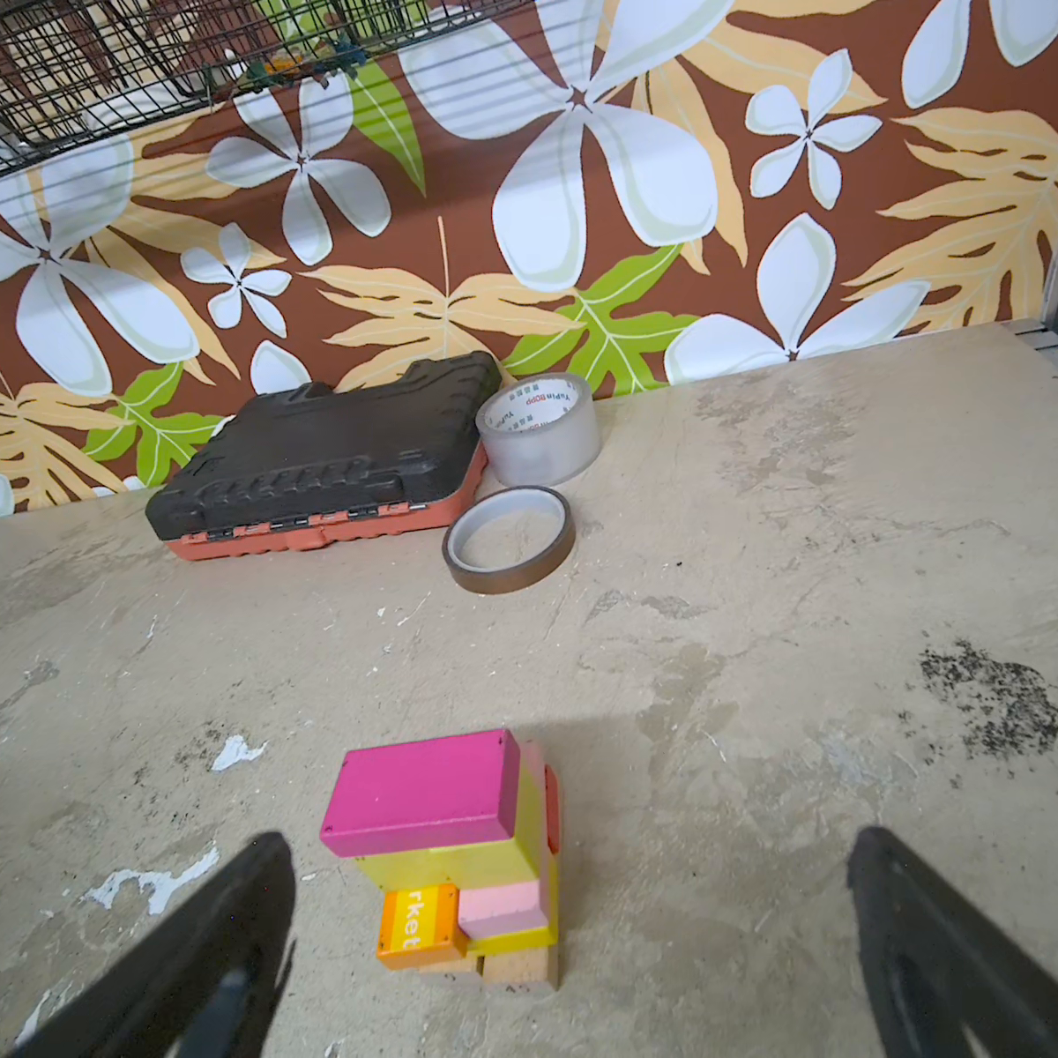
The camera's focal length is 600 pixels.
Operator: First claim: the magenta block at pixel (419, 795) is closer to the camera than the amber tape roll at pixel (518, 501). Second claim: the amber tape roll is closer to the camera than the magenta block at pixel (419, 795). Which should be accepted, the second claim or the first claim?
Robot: the first claim
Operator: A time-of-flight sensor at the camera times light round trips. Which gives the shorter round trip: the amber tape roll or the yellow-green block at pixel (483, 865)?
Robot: the yellow-green block
